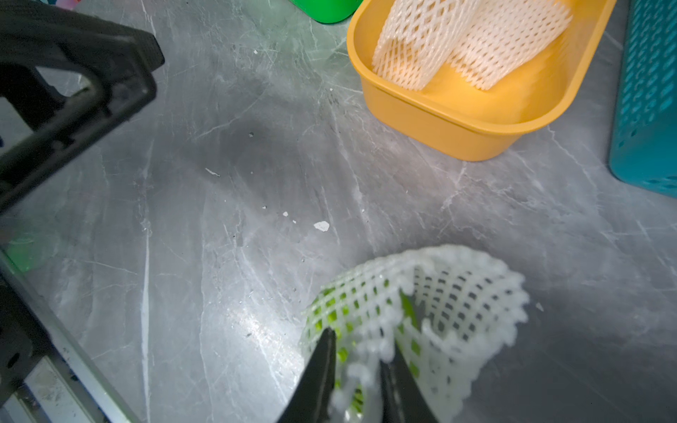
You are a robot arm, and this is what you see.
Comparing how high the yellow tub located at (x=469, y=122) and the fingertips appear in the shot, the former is higher.
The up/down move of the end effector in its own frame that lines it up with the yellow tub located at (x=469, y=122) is 65 mm up.
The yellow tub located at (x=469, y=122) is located 137 mm from the end effector's fingertips.
